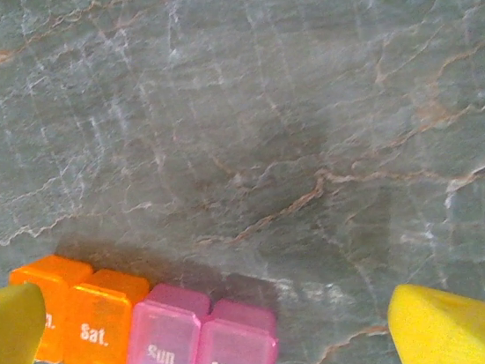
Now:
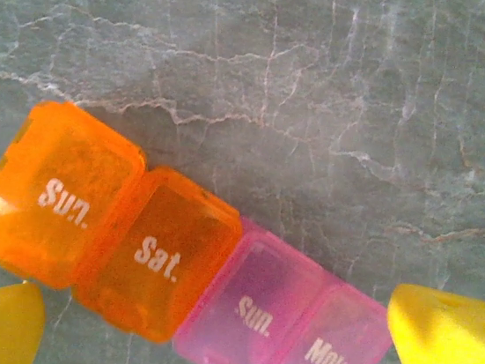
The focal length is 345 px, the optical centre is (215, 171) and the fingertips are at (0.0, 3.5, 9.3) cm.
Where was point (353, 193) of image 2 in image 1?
[154, 231]
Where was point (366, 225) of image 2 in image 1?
[175, 249]
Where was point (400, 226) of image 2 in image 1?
[202, 240]
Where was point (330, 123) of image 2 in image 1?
[114, 194]
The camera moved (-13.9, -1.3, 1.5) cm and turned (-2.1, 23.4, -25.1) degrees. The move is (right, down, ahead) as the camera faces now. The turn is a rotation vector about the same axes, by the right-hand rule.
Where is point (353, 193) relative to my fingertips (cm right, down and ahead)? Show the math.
In image 1: (154, 231)
Lens distortion: small
With the camera's turn undone = (154, 231) rotated by (2.1, -23.4, 25.1) degrees = (-30, 157)
Disparity in x = -30 - 353 = -383 px
Pixels from centre = -30 - 215 = -245 px
Depth = (focal length · move right - pixels from centre · move ahead) / disparity = (345 · (-13.9) - (-245) · 1.5) / (-383) = (-4795.5 - (-367.5)) / (-383) = -4428 / (-383) = 11.6 cm
Right of the camera = (x - centre x) · depth / focal length = (353 - 215) · 11.6 / 345 = 4.6 cm
Down from the camera = (y - centre y) · depth / focal length = (193 - 171) · 11.6 / 345 = 0.7 cm
From the fingertips = (right, down, depth) - fingertips = (4.6, 0.7, 11.6) - (0.0, 3.5, 9.3) = (4.6, -2.8, 2.3) cm
Between the fingers? no
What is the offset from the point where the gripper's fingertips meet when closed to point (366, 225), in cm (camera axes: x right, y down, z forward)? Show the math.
In image 1: (175, 249)
Lens distortion: small
With the camera's turn undone = (175, 249) rotated by (2.1, -23.4, 25.1) degrees = (-12, 186)
Disparity in x = -12 - 366 = -378 px
Pixels from centre = -12 - 215 = -227 px
Depth = (focal length · move right - pixels from centre · move ahead) / disparity = (345 · (-13.9) - (-227) · 1.5) / (-378) = (-4795.5 - (-340.5)) / (-378) = -4455 / (-378) = 11.8 cm
Right of the camera = (x - centre x) · depth / focal length = (366 - 215) · 11.8 / 345 = 5.2 cm
Down from the camera = (y - centre y) · depth / focal length = (225 - 171) · 11.8 / 345 = 1.8 cm
From the fingertips = (right, down, depth) - fingertips = (5.2, 1.8, 11.8) - (0.0, 3.5, 9.3) = (5.2, -1.7, 2.5) cm
Between the fingers? no
